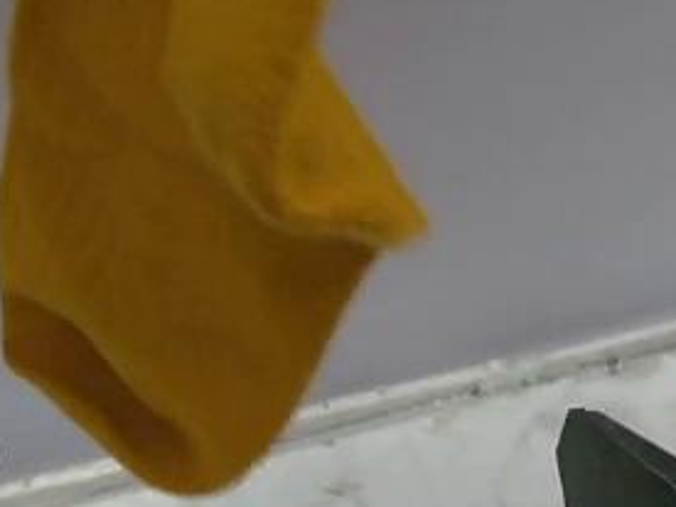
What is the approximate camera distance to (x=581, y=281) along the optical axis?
1.275 ft

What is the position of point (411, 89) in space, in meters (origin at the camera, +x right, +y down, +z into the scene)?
(0.022, -0.048, 0.290)

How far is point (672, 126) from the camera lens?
0.343 m

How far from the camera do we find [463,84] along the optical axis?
11.63 inches

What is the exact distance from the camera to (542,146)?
0.327 meters

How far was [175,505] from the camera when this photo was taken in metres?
0.347

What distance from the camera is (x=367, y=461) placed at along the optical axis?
36.5 centimetres

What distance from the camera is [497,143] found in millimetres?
318

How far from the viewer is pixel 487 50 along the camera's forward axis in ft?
0.950

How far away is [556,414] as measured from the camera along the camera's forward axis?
38.4 cm

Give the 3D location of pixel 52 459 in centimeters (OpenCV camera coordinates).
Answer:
(-10.6, 7.6, 35.1)

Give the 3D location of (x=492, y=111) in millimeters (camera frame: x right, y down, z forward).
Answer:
(49, -44, 308)
